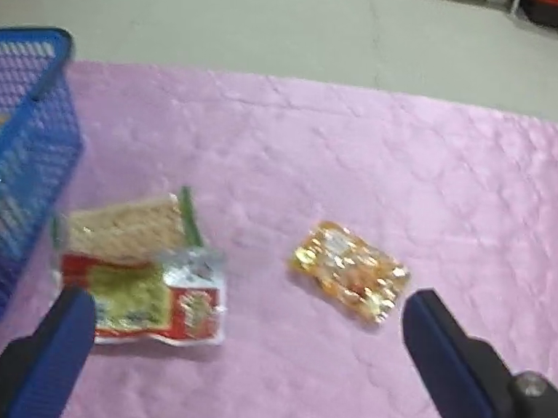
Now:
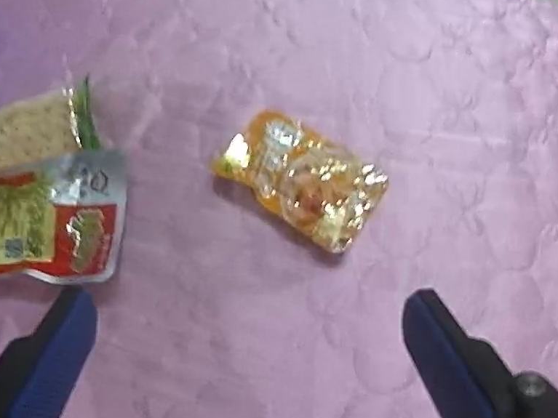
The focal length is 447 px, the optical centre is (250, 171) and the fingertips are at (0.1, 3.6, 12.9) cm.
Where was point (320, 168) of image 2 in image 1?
[364, 265]
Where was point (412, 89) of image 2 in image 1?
[428, 204]
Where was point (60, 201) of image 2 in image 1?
[173, 284]
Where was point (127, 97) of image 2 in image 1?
[218, 205]
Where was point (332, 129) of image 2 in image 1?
[371, 236]
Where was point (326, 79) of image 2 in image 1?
[366, 196]
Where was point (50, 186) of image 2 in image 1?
[163, 272]
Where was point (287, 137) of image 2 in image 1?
[340, 242]
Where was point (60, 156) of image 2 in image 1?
[170, 250]
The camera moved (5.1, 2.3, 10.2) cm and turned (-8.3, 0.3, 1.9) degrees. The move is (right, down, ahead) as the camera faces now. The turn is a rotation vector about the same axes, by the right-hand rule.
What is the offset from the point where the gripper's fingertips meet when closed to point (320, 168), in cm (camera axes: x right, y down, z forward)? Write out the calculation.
Match in image 1: (364, 265)
Lens distortion: too large to triangulate
Estimated depth ≈ 25.2 cm
Right of the camera = (x - centre x) · depth / focal length = (320 - 250) · 25.2 / 447 = 3.9 cm
Down from the camera = (y - centre y) · depth / focal length = (168 - 171) · 25.2 / 447 = -0.2 cm
From the fingertips = (right, down, depth) - fingertips = (3.9, -0.2, 25.2) - (0.1, 3.6, 12.9) = (3.8, -3.8, 12.3) cm
Would closing now pinch that exact spot? no
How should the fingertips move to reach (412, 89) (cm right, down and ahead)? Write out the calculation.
Match in image 1: (428, 204)
Lens distortion: too large to triangulate
Estimated depth ≈ 28.3 cm
Right of the camera ≈ 11.0 cm
Down from the camera ≈ -5.5 cm
From the fingertips = (right, down, depth) - fingertips = (11.0, -5.5, 28.3) - (0.1, 3.6, 12.9) = (10.9, -9.1, 15.4) cm
Would closing now pinch that exact spot? no
